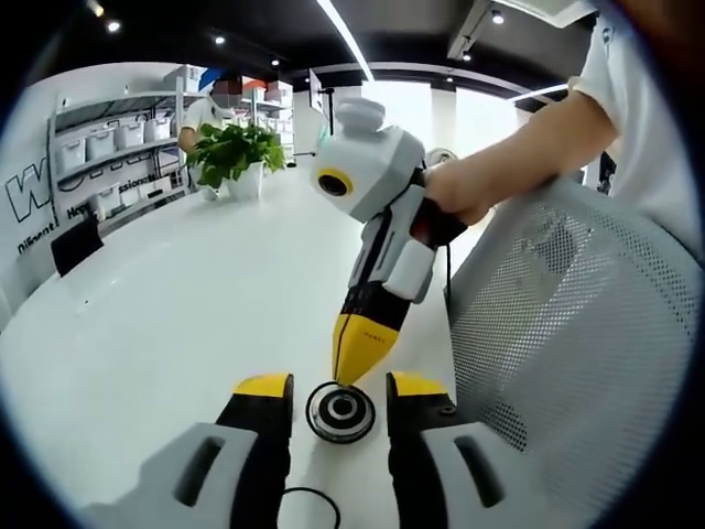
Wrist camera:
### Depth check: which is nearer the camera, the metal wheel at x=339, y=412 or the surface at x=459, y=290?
the metal wheel at x=339, y=412

